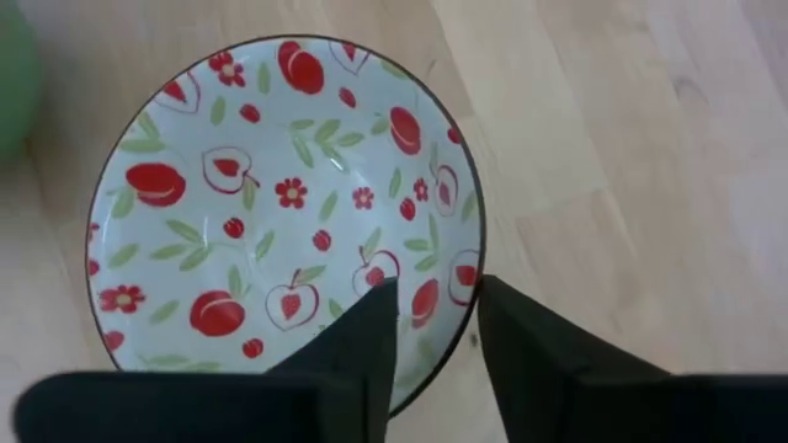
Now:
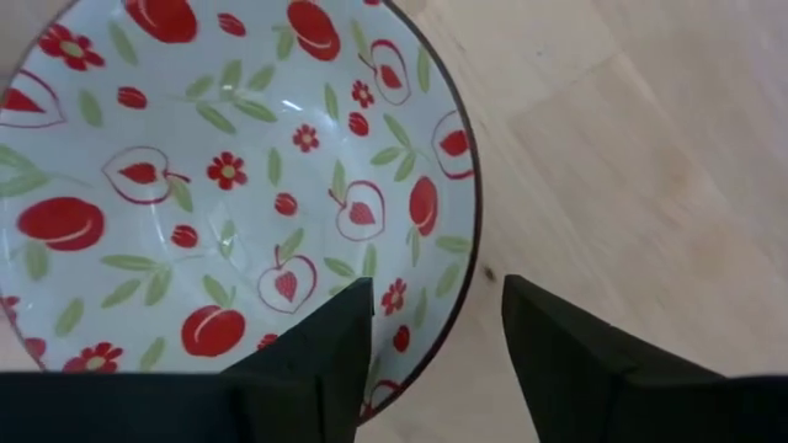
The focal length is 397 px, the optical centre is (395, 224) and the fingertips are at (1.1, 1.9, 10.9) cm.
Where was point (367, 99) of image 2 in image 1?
[423, 195]
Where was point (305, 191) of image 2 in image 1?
[341, 238]
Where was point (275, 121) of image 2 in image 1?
[346, 173]
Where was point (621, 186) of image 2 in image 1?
[589, 293]
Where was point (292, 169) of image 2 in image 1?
[341, 215]
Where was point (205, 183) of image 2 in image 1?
[269, 194]
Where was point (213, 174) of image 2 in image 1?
[279, 190]
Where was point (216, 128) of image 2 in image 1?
[299, 158]
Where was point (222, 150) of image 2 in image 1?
[295, 176]
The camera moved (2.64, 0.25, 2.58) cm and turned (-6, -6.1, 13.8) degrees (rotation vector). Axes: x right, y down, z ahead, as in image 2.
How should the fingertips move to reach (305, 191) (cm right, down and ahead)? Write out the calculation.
In image 1: (341, 238)
Lens distortion: small
With the camera's turn undone = (341, 238) rotated by (6, 6.1, -13.8) degrees = (383, 204)
Shift in x = 383 - 305 = 78 px
Pixels from centre = 383 - 395 = -12 px
Depth = (focal length × move right - pixels from centre × move ahead) / shift = (397 × 2.64 - (-12) × 2.58) / 78 = (1048.08 - (-30.96)) / 78 = 1079.04 / 78 = 13.8 cm
Right of the camera = (x - centre x) × depth / focal length = (305 - 395) × 13.8 / 397 = -3.1 cm
Down from the camera = (y - centre y) × depth / focal length = (191 - 224) × 13.8 / 397 = -1.1 cm
From the fingertips = (right, down, depth) - fingertips = (-3.1, -1.1, 13.8) - (1.1, 1.9, 10.9) = (-4.2, -3.0, 2.9) cm
Between the fingers? no
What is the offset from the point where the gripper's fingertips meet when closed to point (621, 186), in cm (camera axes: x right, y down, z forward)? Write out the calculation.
In image 1: (589, 293)
Lens distortion: small
With the camera's turn undone = (589, 293) rotated by (6, 6.1, -13.8) degrees = (649, 198)
Shift in x = 649 - 621 = 28 px
Pixels from centre = 649 - 395 = 254 px
Depth = (focal length × move right - pixels from centre × move ahead) / shift = (397 × 2.64 - 254 × 2.58) / 28 = (1048.08 - 655.32) / 28 = 392.76 / 28 = 14.0 cm
Right of the camera = (x - centre x) × depth / focal length = (621 - 395) × 14.0 / 397 = 8.0 cm
Down from the camera = (y - centre y) × depth / focal length = (186 - 224) × 14.0 / 397 = -1.3 cm
From the fingertips = (right, down, depth) - fingertips = (8.0, -1.3, 14.0) - (1.1, 1.9, 10.9) = (6.9, -3.2, 3.1) cm
Between the fingers? no
